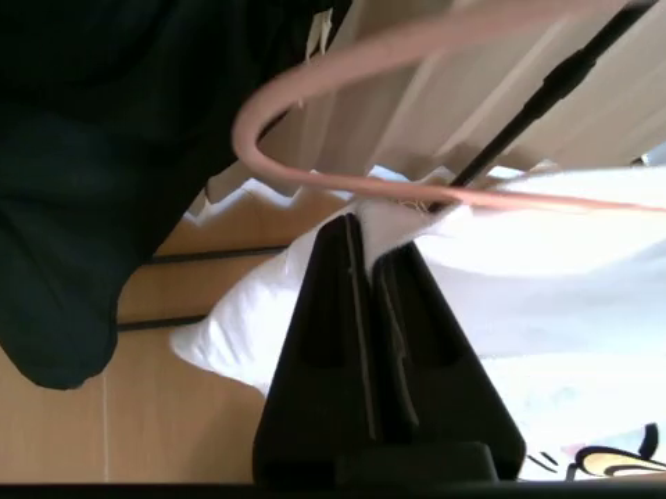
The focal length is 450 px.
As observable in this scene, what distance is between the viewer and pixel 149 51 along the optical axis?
0.24 metres

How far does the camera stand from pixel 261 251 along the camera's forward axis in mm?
1231

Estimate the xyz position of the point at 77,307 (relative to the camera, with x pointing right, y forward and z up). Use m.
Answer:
(-0.197, 0.339, -0.044)

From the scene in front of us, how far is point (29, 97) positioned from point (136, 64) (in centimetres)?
5.5

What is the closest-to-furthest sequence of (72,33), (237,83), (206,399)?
(72,33)
(237,83)
(206,399)

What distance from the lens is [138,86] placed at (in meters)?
0.25

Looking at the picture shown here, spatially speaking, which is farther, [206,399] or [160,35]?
[206,399]

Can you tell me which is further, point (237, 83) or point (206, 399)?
point (206, 399)

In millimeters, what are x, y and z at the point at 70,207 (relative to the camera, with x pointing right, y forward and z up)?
(-171, 287, 28)

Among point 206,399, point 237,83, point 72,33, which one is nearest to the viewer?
point 72,33

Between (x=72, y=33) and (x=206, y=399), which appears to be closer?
(x=72, y=33)

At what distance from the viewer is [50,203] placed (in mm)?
274

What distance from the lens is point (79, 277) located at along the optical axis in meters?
0.33

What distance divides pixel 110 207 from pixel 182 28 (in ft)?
0.44

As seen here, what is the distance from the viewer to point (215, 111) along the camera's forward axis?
0.31 metres

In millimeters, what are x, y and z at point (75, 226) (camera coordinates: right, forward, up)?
(-175, 300, 16)

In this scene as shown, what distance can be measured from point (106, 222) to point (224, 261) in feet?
2.92

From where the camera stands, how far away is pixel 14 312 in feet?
0.99

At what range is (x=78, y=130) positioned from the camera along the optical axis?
245 millimetres

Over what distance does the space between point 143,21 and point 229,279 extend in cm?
98.9

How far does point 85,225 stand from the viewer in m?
0.31

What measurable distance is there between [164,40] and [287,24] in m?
0.10

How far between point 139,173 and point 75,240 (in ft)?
0.22
